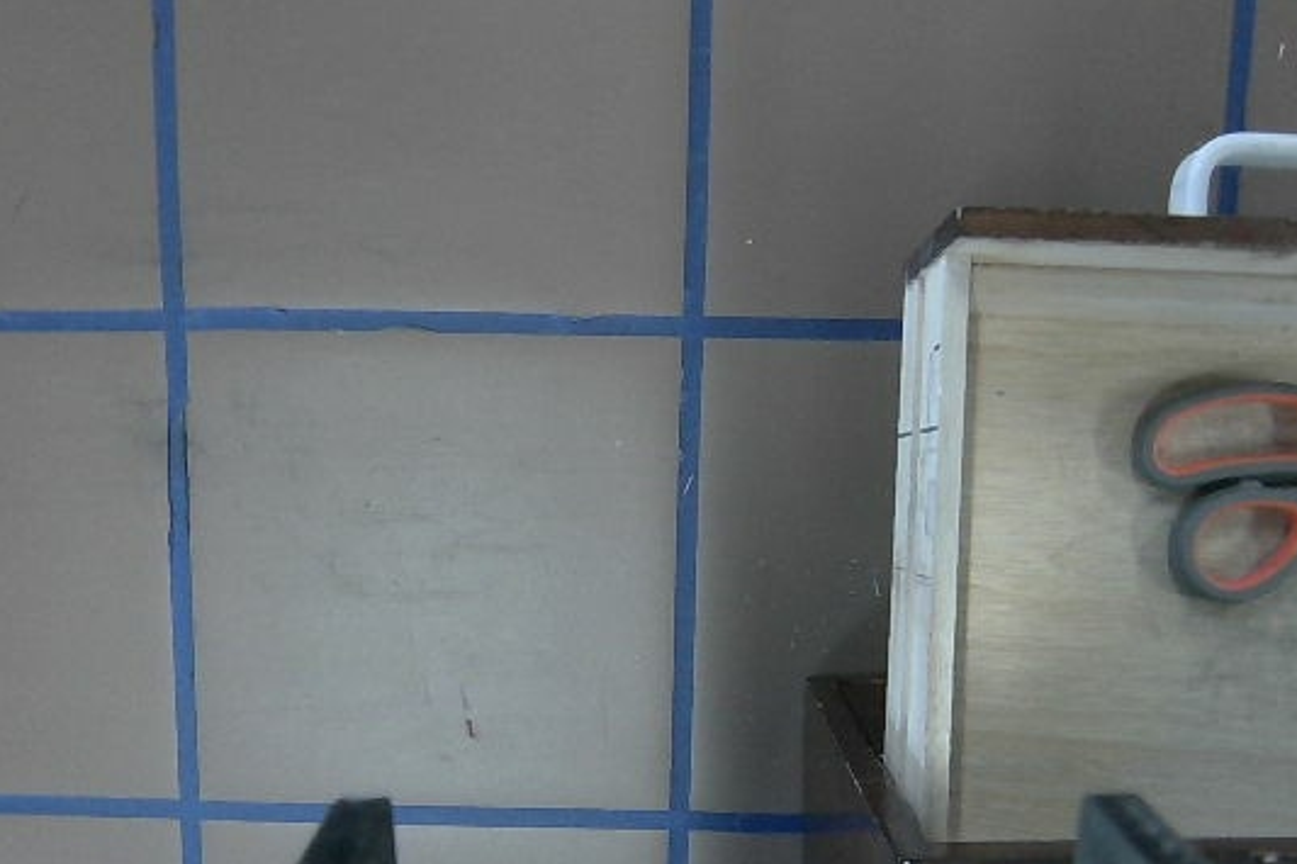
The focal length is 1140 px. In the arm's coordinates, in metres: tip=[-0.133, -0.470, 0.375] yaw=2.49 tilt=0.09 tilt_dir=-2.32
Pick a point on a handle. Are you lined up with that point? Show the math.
Handle: at (1286, 152)
Going straight down, the gripper lands at: (692, 517)
Error right in the image ~ 0.193 m
Error up in the image ~ 0.132 m
Image right, in the arm's axes = (cos(yaw), sin(yaw)) = (cos(2.49), sin(2.49)) = (-0.795, 0.606)
Image up, in the arm's axes = (-sin(yaw), cos(yaw)) = (-0.606, -0.795)
Move = error right * image right + error up * image up = 0.193 * (-0.795, 0.606) + 0.132 * (-0.606, -0.795) = (-0.233, 0.012) m
Target = tip + move = (-0.133, -0.470) + (-0.233, 0.012) = (-0.366, -0.458) m
Distance to move = sqrt((-0.233)**2 + 0.012**2) = 0.233 m
Lined up (within 0.02 m)? 0.233 >= 0.02, so no
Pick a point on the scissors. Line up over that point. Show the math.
Scissors: at (1276, 468)
Going straight down, the gripper lands at: (692, 517)
Error right in the image ~ 0.204 m
Error up in the image ~ 0.028 m
Image right, in the arm's axes = (cos(yaw), sin(yaw)) = (cos(2.49), sin(2.49)) = (-0.795, 0.606)
Image up, in the arm's axes = (-sin(yaw), cos(yaw)) = (-0.606, -0.795)
Move = error right * image right + error up * image up = 0.204 * (-0.795, 0.606) + 0.028 * (-0.606, -0.795) = (-0.179, 0.101) m
Target = tip + move = (-0.133, -0.470) + (-0.179, 0.101) = (-0.312, -0.369) m
Distance to move = sqrt((-0.179)**2 + 0.101**2) = 0.206 m
Lined up already (within 0.02 m)? 0.206 >= 0.02, so no
